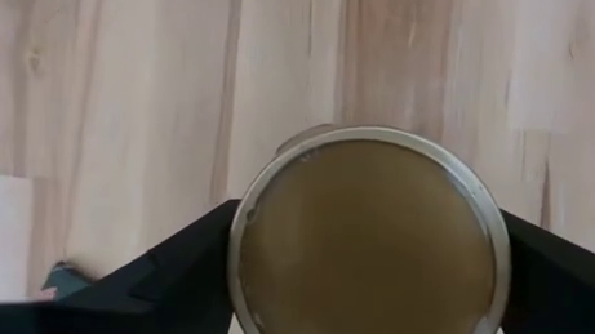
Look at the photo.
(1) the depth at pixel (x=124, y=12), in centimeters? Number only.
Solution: 21.5
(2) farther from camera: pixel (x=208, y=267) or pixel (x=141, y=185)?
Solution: pixel (x=141, y=185)
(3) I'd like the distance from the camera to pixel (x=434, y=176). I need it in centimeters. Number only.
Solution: 8.5
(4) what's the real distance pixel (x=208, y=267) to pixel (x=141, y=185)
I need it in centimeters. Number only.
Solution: 15.6
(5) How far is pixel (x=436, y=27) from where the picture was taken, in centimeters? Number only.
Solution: 19.3
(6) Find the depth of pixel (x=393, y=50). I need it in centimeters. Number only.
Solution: 19.7
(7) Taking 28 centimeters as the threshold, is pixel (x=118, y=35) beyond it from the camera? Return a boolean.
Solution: False
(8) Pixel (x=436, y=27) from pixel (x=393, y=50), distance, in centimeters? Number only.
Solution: 2.3
